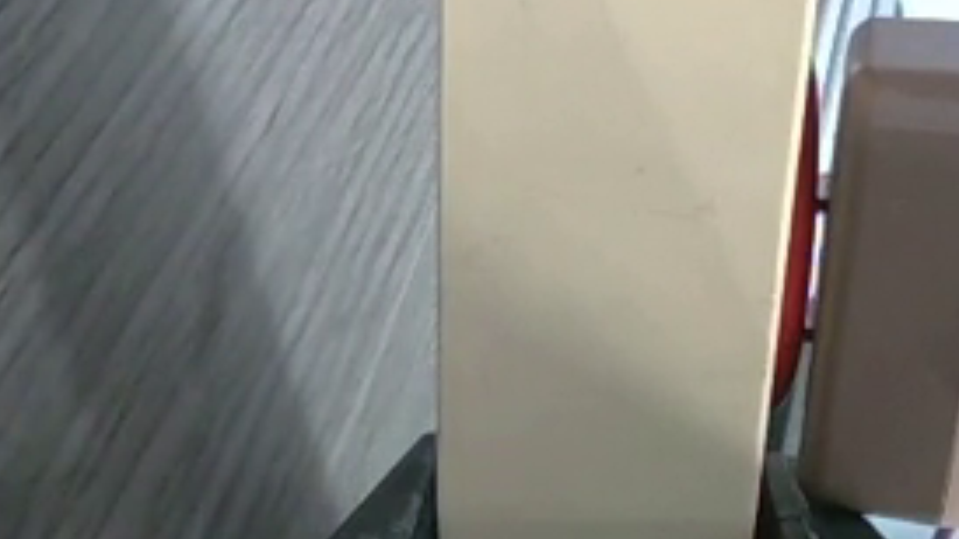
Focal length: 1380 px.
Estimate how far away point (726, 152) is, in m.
0.104
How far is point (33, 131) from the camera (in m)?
0.129
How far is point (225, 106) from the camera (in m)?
0.156
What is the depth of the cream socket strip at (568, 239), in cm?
10.9
